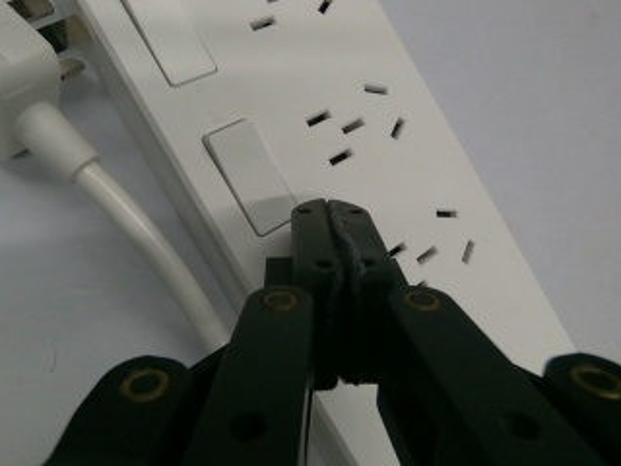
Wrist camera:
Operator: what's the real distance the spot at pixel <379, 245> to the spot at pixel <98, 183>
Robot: Approx. 68 mm.
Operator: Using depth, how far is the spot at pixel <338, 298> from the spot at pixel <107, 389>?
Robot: Approx. 41 mm.
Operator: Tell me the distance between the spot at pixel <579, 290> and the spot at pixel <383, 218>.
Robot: Approx. 117 mm.
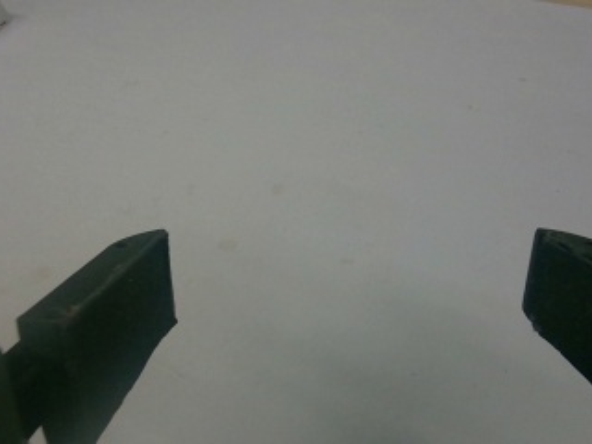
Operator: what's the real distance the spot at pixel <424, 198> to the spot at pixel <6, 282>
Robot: Approx. 206 mm.
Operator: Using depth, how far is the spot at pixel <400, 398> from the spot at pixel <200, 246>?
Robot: Approx. 111 mm.
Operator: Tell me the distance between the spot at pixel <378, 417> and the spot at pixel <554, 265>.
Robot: Approx. 87 mm.
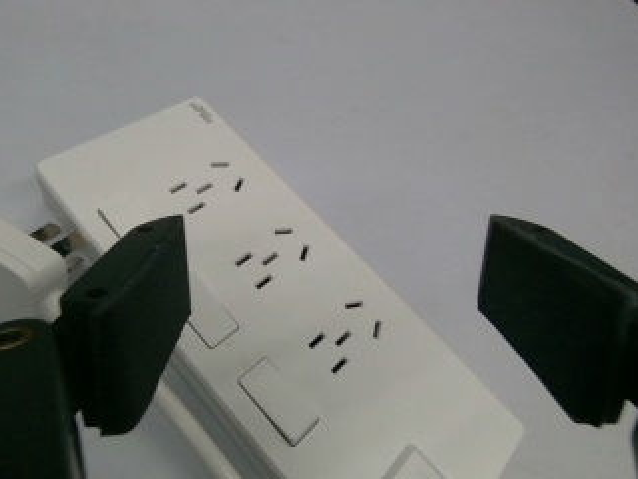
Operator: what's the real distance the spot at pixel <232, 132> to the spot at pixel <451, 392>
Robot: Approx. 152 mm.
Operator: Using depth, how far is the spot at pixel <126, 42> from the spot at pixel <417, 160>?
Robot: Approx. 190 mm.
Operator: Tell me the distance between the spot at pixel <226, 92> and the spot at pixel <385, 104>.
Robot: Approx. 106 mm.
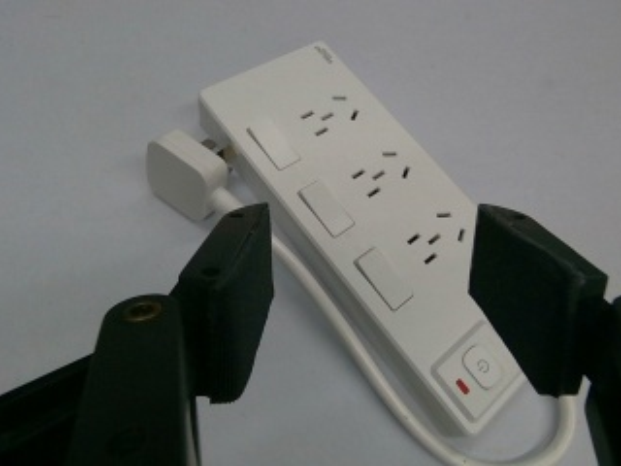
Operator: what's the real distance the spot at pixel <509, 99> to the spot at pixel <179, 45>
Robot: Approx. 224 mm.
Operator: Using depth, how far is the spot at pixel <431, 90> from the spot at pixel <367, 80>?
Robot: Approx. 45 mm.
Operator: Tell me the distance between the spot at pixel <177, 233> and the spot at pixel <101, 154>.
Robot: Approx. 61 mm.
